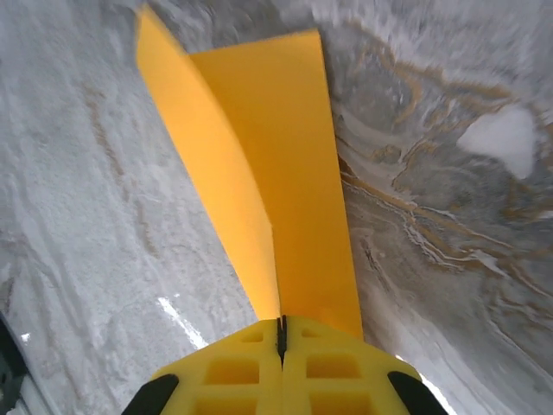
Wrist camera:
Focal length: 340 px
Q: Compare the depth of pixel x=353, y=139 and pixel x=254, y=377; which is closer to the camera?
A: pixel x=254, y=377
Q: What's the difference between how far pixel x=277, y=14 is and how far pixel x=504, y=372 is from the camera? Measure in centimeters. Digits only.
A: 3.5
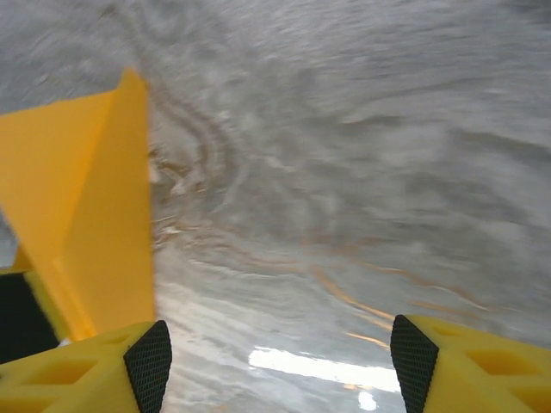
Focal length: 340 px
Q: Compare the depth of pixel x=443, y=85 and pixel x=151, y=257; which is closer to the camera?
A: pixel x=443, y=85
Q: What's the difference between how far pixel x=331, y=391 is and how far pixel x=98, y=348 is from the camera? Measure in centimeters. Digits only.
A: 6.5
